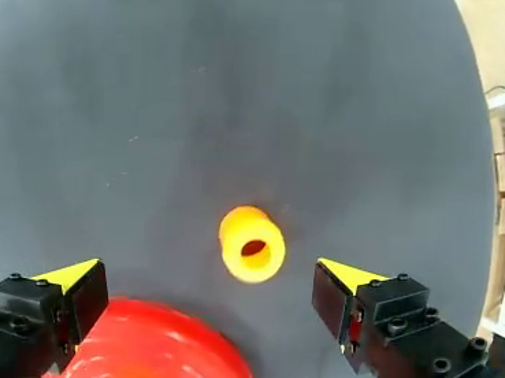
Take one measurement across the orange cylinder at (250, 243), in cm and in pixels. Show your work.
Real span ≈ 2.8 cm
Edge pixels: (227, 268), (273, 221)
Span in the image = √((273 − 227)² + (268 − 221)²) = 66 px
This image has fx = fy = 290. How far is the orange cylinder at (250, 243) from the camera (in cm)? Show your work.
Distance = focal length × real span / span in the image = 290 × 2.8 / 66 = 12.3 cm
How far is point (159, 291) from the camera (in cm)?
16.7
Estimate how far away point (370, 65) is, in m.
0.174
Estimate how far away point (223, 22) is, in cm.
18.0
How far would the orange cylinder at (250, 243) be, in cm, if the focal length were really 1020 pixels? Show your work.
Distance = focal length × real span / span in the image = 1020 × 2.8 / 66 = 43.3 cm
